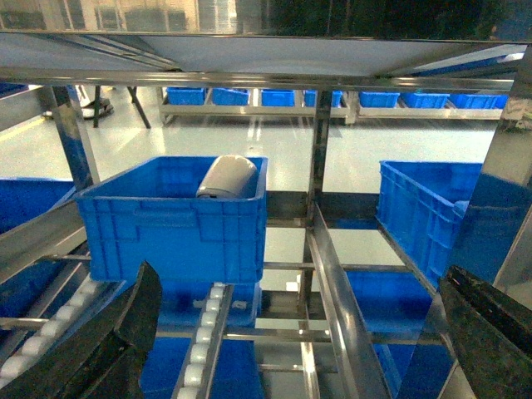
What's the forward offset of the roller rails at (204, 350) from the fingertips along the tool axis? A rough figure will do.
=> about 22 centimetres
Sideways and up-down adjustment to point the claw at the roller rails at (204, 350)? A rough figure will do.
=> left: 11 centimetres, down: 34 centimetres
